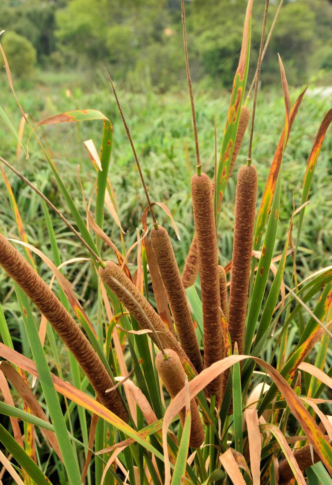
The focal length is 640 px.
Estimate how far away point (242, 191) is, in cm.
54.3
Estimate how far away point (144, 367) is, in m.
0.580
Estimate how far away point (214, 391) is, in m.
0.613
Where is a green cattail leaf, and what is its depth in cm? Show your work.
Pixel: (263, 268)
Opposite edges: (245, 353), (281, 175)
Size in pixels = √((281 - 245)² + (353 - 175)²) = 182 px
Actual size ≈ 17.0 cm
Depth = focal length × actual size / size in pixels = 640 × 17.0 / 182 = 59.8 cm
